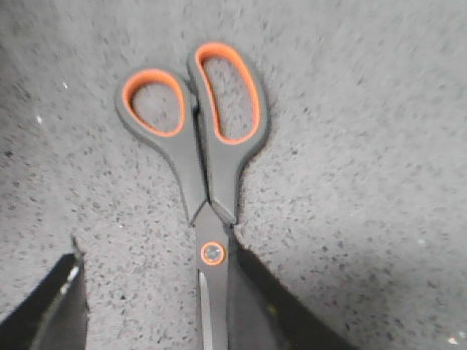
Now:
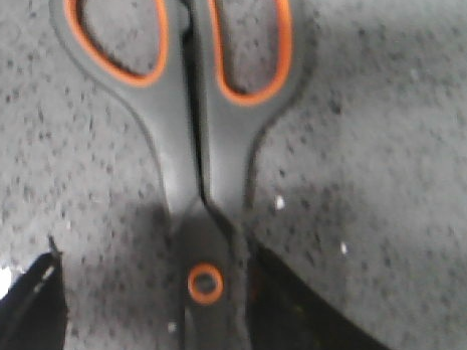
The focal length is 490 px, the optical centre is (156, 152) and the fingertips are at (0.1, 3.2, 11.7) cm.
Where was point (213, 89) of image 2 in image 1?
[212, 136]
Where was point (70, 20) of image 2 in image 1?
[126, 105]
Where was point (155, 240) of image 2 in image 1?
[178, 234]
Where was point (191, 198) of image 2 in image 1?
[201, 201]
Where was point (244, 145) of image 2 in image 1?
[234, 169]
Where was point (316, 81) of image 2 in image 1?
[279, 136]
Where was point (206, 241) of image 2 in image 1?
[212, 228]
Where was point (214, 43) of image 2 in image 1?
[212, 113]
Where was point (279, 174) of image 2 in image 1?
[260, 191]
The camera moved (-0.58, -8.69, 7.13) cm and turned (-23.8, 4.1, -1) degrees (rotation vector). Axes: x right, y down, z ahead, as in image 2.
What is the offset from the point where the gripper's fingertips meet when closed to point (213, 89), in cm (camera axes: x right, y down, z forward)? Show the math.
Match in image 1: (212, 136)
Lens distortion: small
With the camera's turn undone = (212, 136) rotated by (23.8, -4.1, 1) degrees = (183, -82)
Shift in y = -82 - 89 = -171 px
Pixels from centre = -82 - 152 = -234 px
Depth = (focal length × move down - pixels from centre × move ahead) / shift = (490 × (-8.69) - (-234) × 7.13) / (-171) = (-4258.1 - (-1668.42)) / (-171) = -2589.68 / (-171) = 15.1 cm
Right of the camera = (x - centre x) × depth / focal length = (213 - 156) × 15.1 / 490 = 1.8 cm
Down from the camera = (y - centre y) × depth / focal length = (89 - 152) × 15.1 / 490 = -1.9 cm
Offset = (right, down, depth) - fingertips = (1.8, -1.9, 15.1) - (0.1, 3.2, 11.7) = (1.7, -5.1, 3.4) cm
Between the fingers? no
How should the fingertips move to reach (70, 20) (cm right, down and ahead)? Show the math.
Match in image 1: (126, 105)
Lens distortion: small
With the camera's turn undone = (126, 105) rotated by (23.8, -4.1, 1) degrees = (86, -125)
Shift in y = -125 - 20 = -145 px
Pixels from centre = -125 - 152 = -277 px
Depth = (focal length × move down - pixels from centre × move ahead) / shift = (490 × (-8.69) - (-277) × 7.13) / (-145) = (-4258.1 - (-1975.01)) / (-145) = -2283.09 / (-145) = 15.7 cm
Right of the camera = (x - centre x) × depth / focal length = (70 - 156) × 15.7 / 490 = -2.8 cm
Down from the camera = (y - centre y) × depth / focal length = (20 - 152) × 15.7 / 490 = -4.2 cm
Offset = (right, down, depth) - fingertips = (-2.8, -4.2, 15.7) - (0.1, 3.2, 11.7) = (-2.9, -7.4, 4.0) cm
Between the fingers? no
